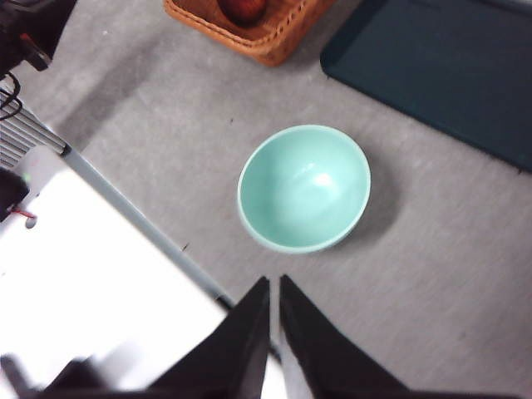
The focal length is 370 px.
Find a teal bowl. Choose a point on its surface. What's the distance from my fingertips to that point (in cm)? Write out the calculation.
Where the fingertips would meet: at (275, 288), depth ~ 12.3 cm
Teal bowl: at (304, 189), depth ~ 38.8 cm
Forward = object depth - fingertip depth = 38.8 - 12.3 = 26.5 cm
Right of the fingertips ~ 3.2 cm
Down from the fingertips ~ -3.9 cm
Straight-line distance = sqrt(forward**2 + right**2 + down**2) = sqrt(26.5**2 + 3.2**2 + (-3.9)**2) = 27.0 cm
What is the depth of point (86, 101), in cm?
53.7
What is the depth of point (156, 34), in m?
0.545
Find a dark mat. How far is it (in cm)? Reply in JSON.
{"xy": [440, 75], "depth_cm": 38.6}
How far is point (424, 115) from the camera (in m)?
0.374
